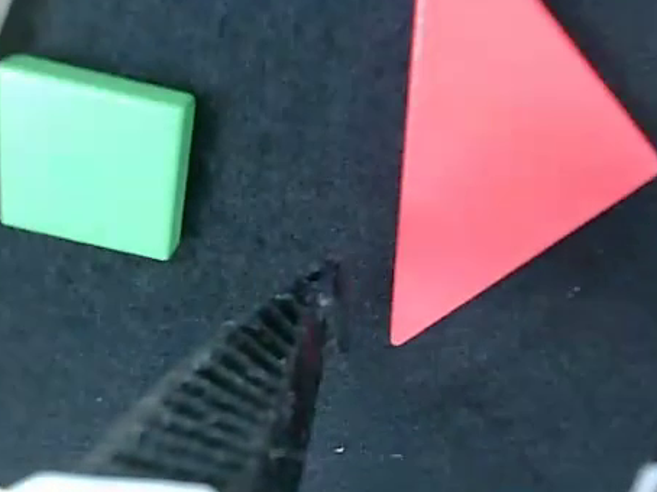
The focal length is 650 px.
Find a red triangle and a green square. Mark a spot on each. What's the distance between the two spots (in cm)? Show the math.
Red triangle: at (504, 128), depth ≈ 12.6 cm
Green square: at (91, 149), depth ≈ 13.0 cm
Difference across the image ≈ 8.1 cm
Depth difference = 13.0 - 12.6 = 0.4 cm
Total distance = sqrt(difference across the image^2 + depth difference^2) = sqrt(8.1^2 + 0.4^2) = 8.1 cm
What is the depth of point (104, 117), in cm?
12.6
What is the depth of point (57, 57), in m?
0.129
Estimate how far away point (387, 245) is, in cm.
14.6
